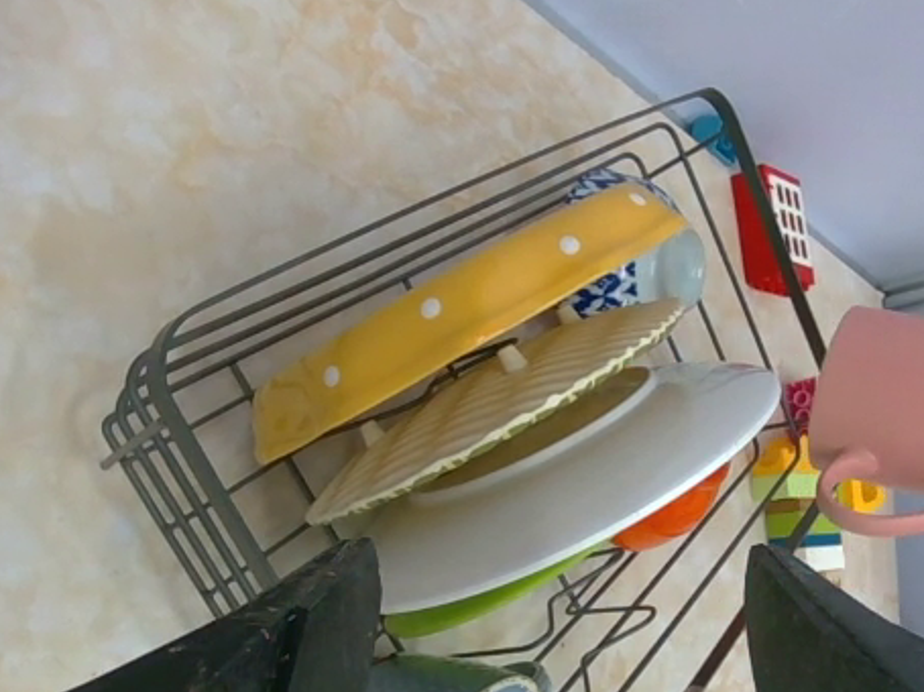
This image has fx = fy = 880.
How far left/right must the TCP travel to sit in line with the rack at <226, 503>? Tell me briefly.
10 cm left to line up with the rack at <226, 503>.
The rack at <226, 503>: still ahead of the fingertips after they advance 5 cm in the direction they face?
yes
Give the straight-line distance between the white plate at <507, 520> and the tool tip. Tell me briefly.
Roughly 15 cm.
